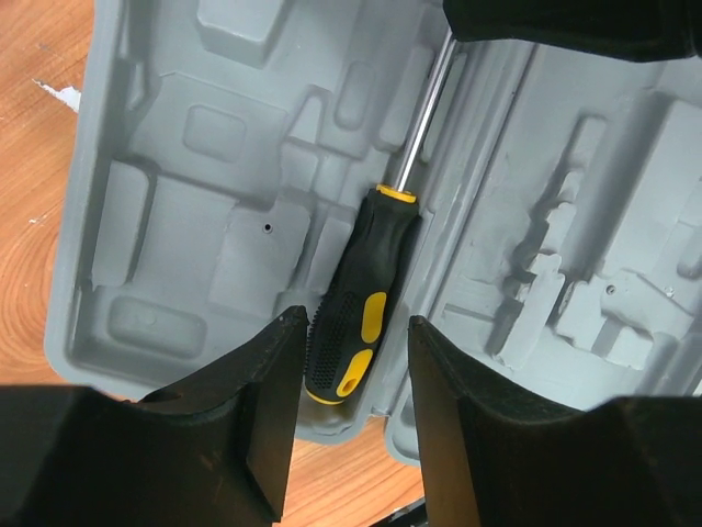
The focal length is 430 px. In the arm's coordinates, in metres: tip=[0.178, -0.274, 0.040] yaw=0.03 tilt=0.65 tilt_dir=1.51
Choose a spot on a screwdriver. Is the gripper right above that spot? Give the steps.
Screwdriver: at (349, 321)
Going straight down, the gripper lands at: (355, 320)
Error right in the image ~ -0.002 m
Error up in the image ~ 0.000 m
Image right, in the arm's axes = (cos(yaw), sin(yaw)) = (cos(0.03), sin(0.03)) = (1.000, 0.030)
Image up, in the arm's axes = (-sin(yaw), cos(yaw)) = (-0.030, 1.000)
Move = error right * image right + error up * image up = -0.002 * (1.000, 0.030) + 0.000 * (-0.030, 1.000) = (-0.002, 0.000) m
New position = tip + move = (0.178, -0.274) + (-0.002, 0.000) = (0.176, -0.274) m
Distance to move = sqrt((-0.002)**2 + 0.000**2) = 0.002 m
Lined up (within 0.02 m)? 0.002 < 0.02, so yes
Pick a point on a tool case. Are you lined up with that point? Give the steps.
Tool case: at (242, 123)
Going straight down, the gripper lands at: (355, 320)
Error right in the image ~ -0.039 m
Error up in the image ~ 0.066 m
Image right, in the arm's axes = (cos(yaw), sin(yaw)) = (cos(0.03), sin(0.03)) = (1.000, 0.030)
Image up, in the arm's axes = (-sin(yaw), cos(yaw)) = (-0.030, 1.000)
Move = error right * image right + error up * image up = -0.039 * (1.000, 0.030) + 0.066 * (-0.030, 1.000) = (-0.041, 0.065) m
New position = tip + move = (0.178, -0.274) + (-0.041, 0.065) = (0.137, -0.209) m
Distance to move = sqrt((-0.041)**2 + 0.065**2) = 0.077 m
Lined up (within 0.02 m)? 0.077 >= 0.02, so no
